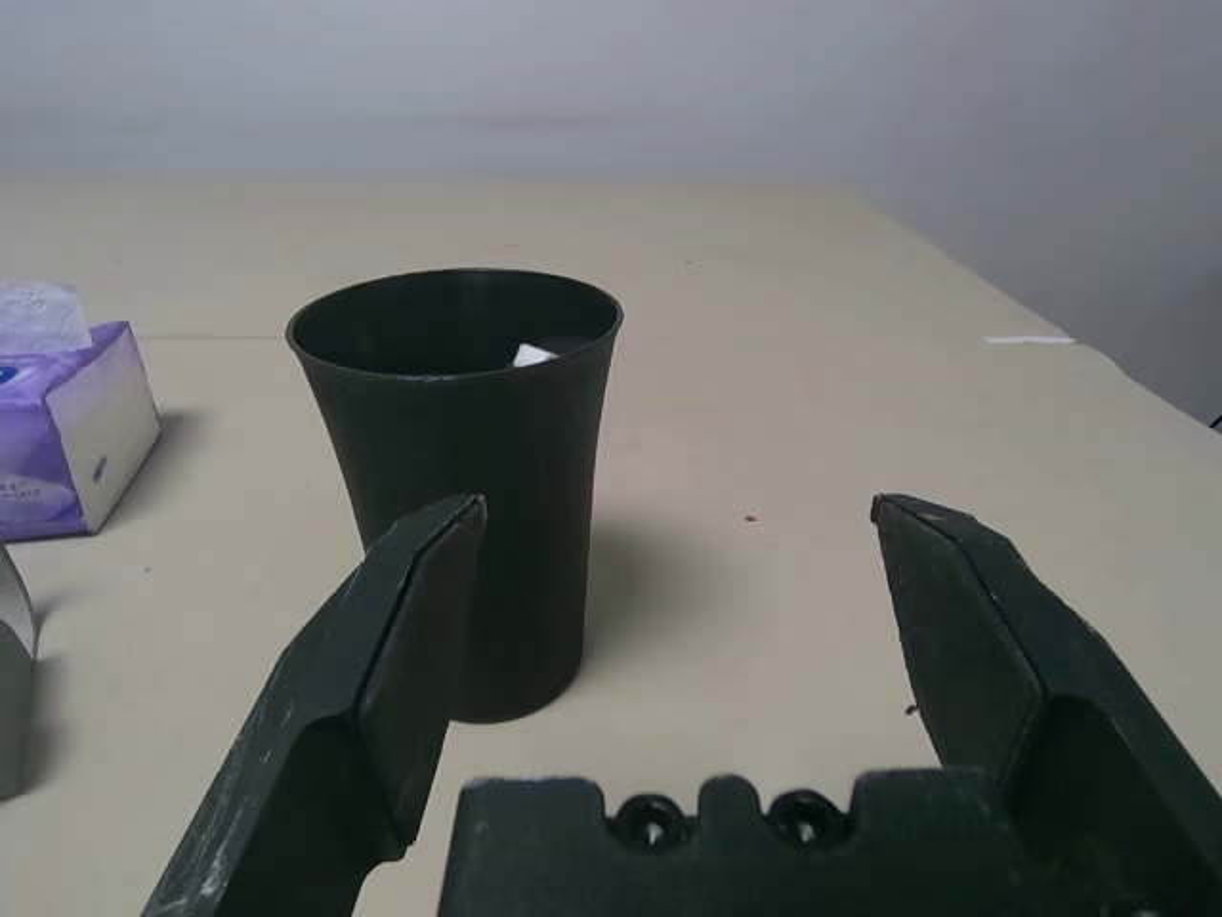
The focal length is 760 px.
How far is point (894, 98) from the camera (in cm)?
111.3
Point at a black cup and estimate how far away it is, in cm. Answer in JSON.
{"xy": [430, 409], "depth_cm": 16.8}
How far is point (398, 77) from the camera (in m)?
1.056
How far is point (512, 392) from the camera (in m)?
0.172
